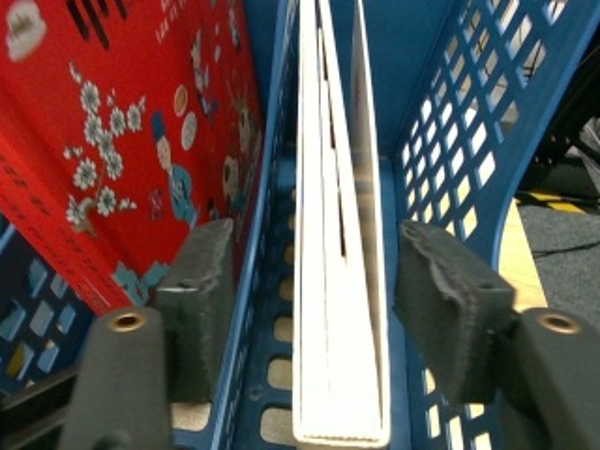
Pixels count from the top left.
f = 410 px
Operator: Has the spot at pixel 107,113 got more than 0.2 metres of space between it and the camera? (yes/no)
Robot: no
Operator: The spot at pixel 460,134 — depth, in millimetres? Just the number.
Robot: 187
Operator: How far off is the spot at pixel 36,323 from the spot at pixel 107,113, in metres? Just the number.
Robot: 0.110
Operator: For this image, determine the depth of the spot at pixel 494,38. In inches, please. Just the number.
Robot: 6.6
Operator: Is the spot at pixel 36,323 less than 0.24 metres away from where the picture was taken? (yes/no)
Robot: yes
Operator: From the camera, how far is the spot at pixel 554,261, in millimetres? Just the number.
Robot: 1044
